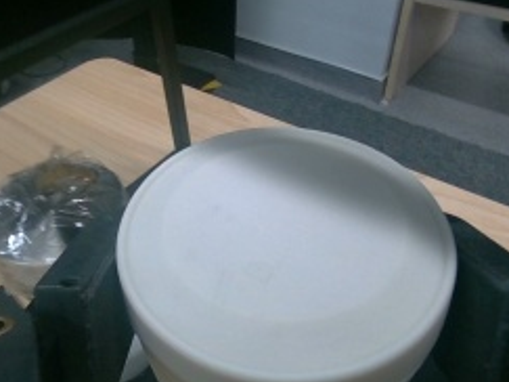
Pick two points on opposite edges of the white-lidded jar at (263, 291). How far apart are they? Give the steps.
True span ≈ 4.9 cm
Opposite edges: (124, 291), (451, 291)
Span in the image = 451 - 124 = 327 px
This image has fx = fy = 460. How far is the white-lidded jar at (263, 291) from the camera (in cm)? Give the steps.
Depth = focal length * true span / span in the image = 460 * 4.9 / 327 = 6.9 cm
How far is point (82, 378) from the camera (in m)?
0.07
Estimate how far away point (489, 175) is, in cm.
128.1
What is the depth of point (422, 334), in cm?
6.3
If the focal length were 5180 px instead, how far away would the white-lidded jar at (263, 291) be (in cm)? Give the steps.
Depth = focal length * true span / span in the image = 5180 * 4.9 / 327 = 77.6 cm
